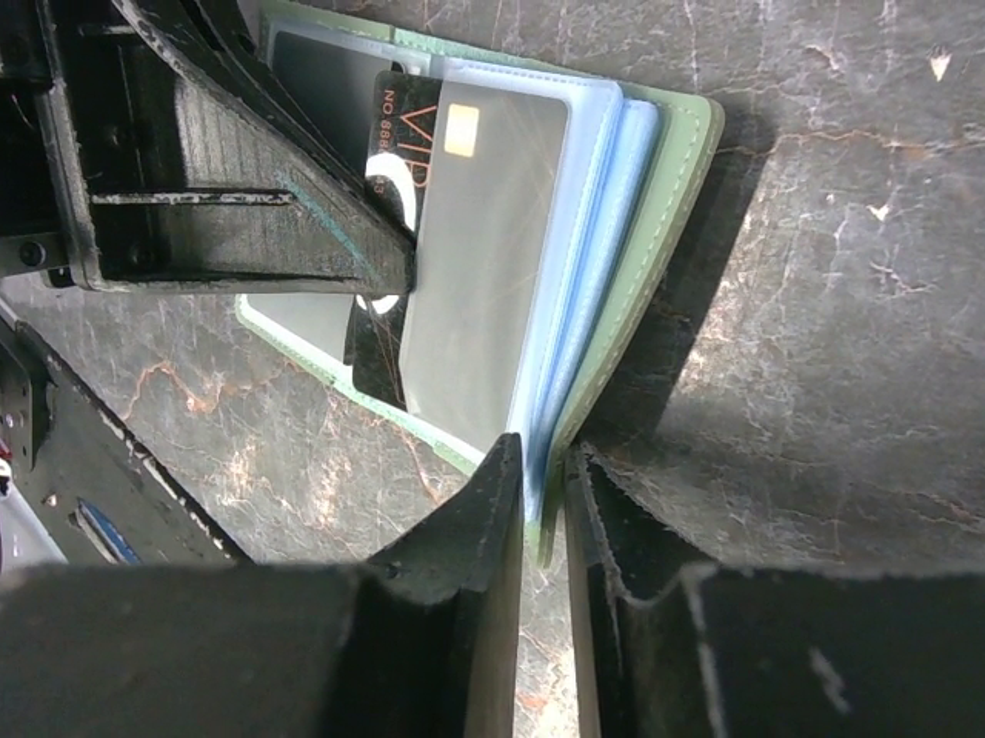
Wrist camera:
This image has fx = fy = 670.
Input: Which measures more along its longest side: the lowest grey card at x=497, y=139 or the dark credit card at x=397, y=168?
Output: the lowest grey card
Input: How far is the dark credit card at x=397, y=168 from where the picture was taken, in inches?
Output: 6.7 in
